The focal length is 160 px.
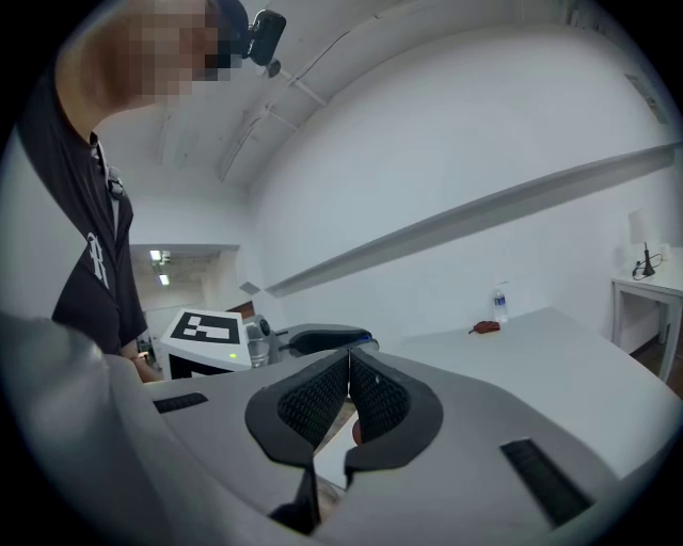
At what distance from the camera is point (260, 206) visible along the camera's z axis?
1.54m

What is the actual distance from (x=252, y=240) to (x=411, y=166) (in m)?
1.66

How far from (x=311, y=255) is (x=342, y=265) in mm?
236

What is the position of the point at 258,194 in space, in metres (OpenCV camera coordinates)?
(-0.935, -0.854, 1.567)

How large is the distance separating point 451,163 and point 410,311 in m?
0.84

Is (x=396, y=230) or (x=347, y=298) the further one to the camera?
(x=347, y=298)

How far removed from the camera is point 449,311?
796 mm

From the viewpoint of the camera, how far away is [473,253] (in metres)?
0.71

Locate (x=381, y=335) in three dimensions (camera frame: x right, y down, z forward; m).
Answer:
(0.258, 0.431, 1.032)

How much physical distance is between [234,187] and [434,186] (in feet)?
6.84

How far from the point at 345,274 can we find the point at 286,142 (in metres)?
1.42

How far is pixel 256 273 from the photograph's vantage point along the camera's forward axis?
1.57 m

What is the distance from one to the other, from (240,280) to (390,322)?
5.094 ft

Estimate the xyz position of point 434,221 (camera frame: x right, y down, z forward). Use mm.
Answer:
(499, -275, 790)

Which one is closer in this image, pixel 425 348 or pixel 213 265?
pixel 425 348

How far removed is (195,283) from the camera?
332.3 centimetres

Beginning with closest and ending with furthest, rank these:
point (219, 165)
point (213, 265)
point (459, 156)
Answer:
point (459, 156) → point (219, 165) → point (213, 265)

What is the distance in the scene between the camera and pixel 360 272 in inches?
42.67

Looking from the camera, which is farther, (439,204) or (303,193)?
(303,193)

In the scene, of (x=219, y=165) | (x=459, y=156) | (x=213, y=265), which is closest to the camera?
(x=459, y=156)

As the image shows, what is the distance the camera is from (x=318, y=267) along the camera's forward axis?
1.21 meters

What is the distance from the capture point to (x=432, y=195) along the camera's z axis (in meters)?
0.68

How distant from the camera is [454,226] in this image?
748mm
